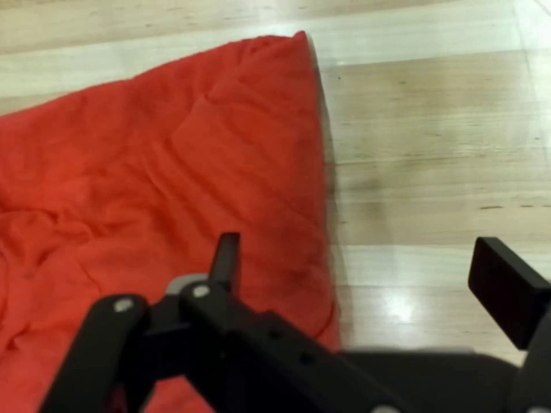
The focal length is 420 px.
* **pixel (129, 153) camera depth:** 277 mm
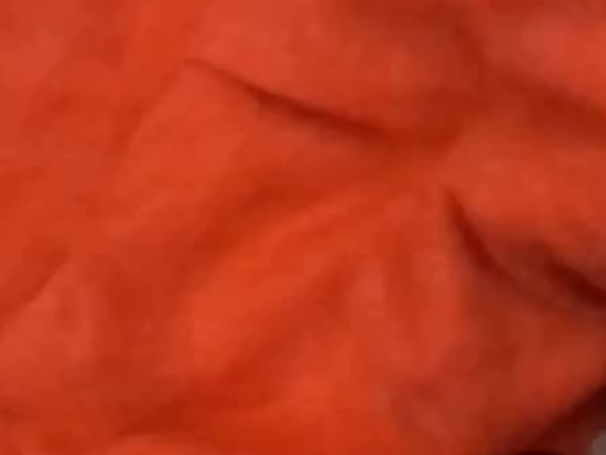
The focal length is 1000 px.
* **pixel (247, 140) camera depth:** 165 mm
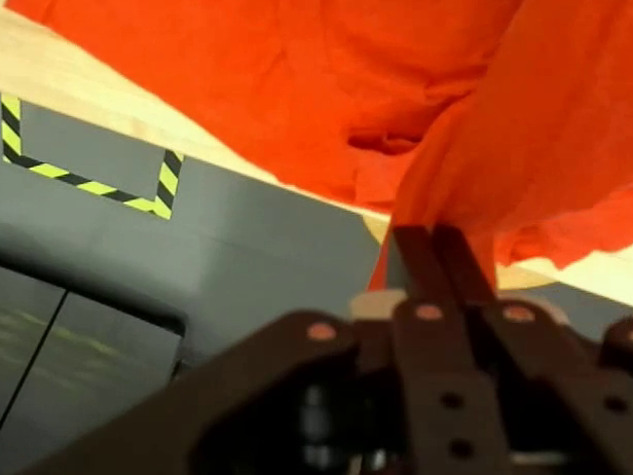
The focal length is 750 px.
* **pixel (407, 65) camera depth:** 404 mm
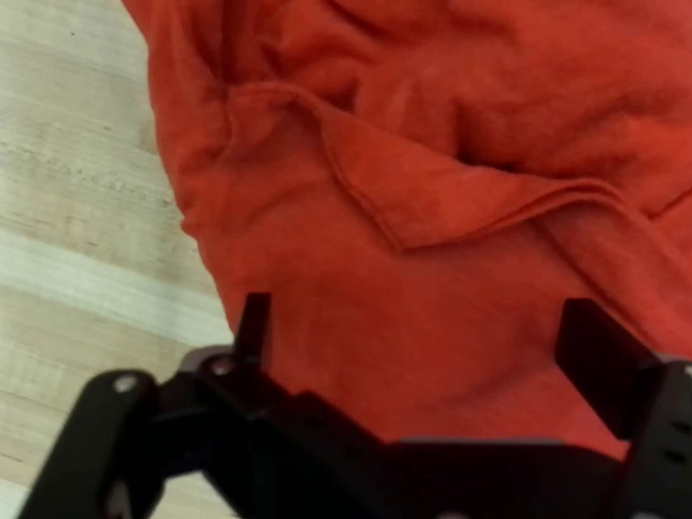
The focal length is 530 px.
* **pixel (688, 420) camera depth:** 95 mm
